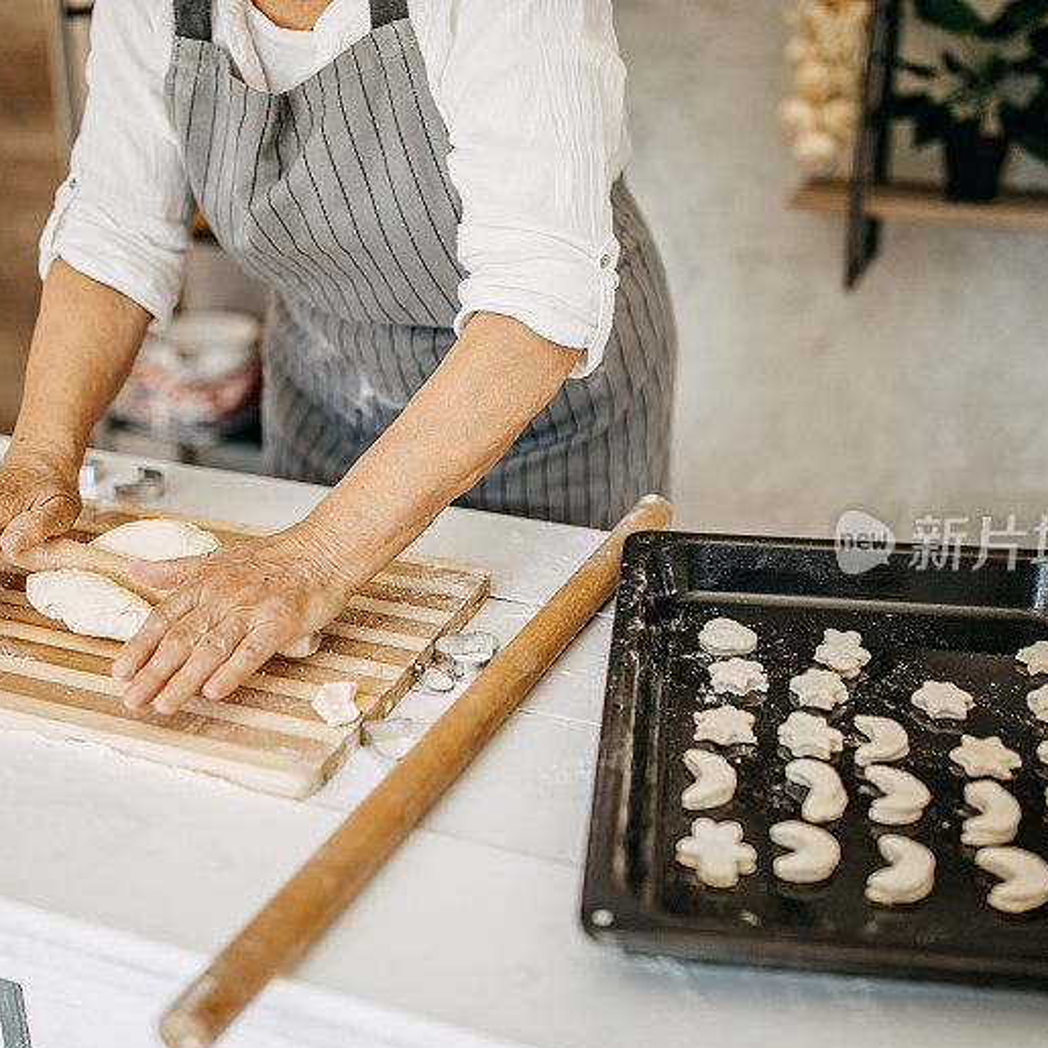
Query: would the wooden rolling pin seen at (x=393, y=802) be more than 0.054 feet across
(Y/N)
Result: Y
